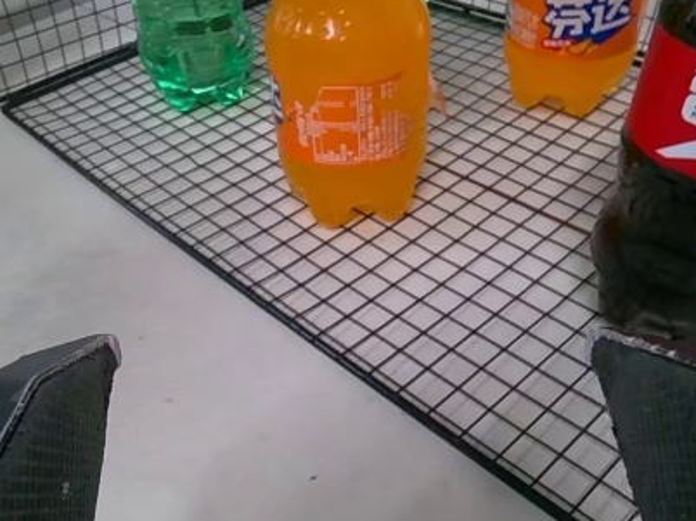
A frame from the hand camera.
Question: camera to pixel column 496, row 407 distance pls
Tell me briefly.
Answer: Estimated at 216 mm.

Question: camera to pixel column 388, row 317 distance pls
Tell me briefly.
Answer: Estimated at 249 mm.

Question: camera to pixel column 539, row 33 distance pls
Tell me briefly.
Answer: Estimated at 328 mm.

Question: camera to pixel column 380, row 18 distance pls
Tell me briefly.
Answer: Estimated at 239 mm.

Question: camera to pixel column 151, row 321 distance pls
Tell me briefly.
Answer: Estimated at 254 mm.

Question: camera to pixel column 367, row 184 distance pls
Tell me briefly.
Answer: Estimated at 274 mm.

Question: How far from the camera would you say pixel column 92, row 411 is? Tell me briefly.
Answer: Around 87 mm.

